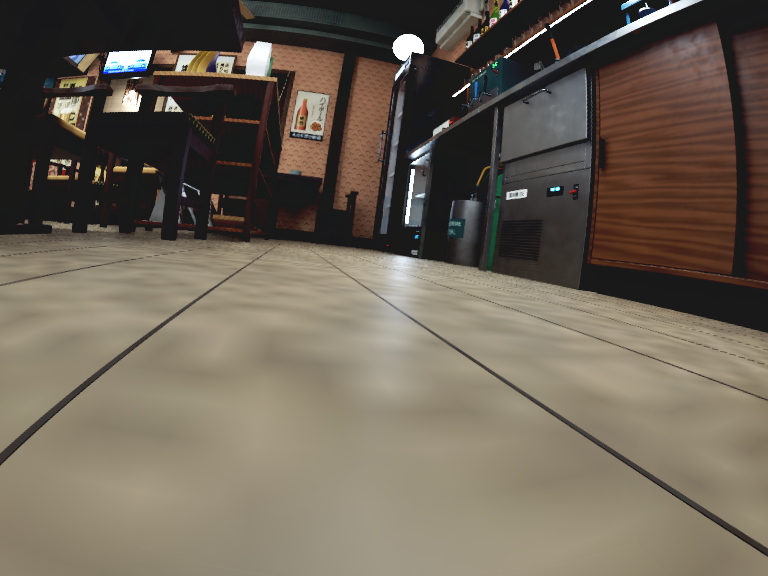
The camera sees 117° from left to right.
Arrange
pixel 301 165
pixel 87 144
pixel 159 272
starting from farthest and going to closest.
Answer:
pixel 301 165 → pixel 87 144 → pixel 159 272

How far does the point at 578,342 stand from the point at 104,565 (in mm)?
280

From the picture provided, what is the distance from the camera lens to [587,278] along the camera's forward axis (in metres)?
1.145

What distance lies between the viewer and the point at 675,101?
2.366 ft

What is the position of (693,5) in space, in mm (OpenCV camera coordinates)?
(815, -744, 537)

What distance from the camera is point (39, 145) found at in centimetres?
85.9

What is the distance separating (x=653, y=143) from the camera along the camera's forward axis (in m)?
0.819

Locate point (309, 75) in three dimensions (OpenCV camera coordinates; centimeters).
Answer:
(-101.0, -288.0, 445.7)

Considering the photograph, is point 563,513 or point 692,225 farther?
point 692,225

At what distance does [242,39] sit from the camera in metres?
1.025

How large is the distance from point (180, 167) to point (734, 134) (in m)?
1.545

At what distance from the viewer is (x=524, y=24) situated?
7.233ft

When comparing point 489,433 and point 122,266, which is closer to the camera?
point 489,433

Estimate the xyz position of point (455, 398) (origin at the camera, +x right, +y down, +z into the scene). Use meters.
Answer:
(0.025, 0.038, 0.124)

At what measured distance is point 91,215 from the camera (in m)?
2.804

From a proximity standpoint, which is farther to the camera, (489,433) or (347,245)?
(347,245)

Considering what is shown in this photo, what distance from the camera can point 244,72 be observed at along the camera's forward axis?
429.0 cm

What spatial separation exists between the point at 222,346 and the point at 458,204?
2288 mm

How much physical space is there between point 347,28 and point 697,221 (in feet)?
15.293

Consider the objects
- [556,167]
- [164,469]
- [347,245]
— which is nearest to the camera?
[164,469]

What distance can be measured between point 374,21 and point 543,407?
519.4 cm

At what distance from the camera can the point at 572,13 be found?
4.949 feet

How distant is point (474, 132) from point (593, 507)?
7.636ft
